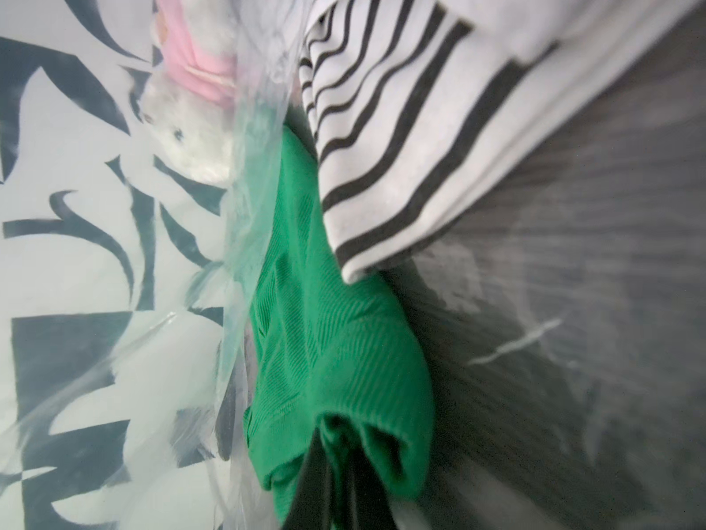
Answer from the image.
[request] How much distance separates the camera from point (94, 226)?
[reply] 41.4 centimeters
[request] Tell me the distance between point (189, 376) and point (166, 138).
[reply] 35.0 centimeters
[request] quick check: point (166, 138) or point (8, 301) closer to cam?
[reply] point (166, 138)
[request] Could you estimate how far point (230, 119) is from the camera?
[reply] 31.5 centimeters
[request] What depth does the camera see point (189, 376) at?
[reply] 48.9 centimeters
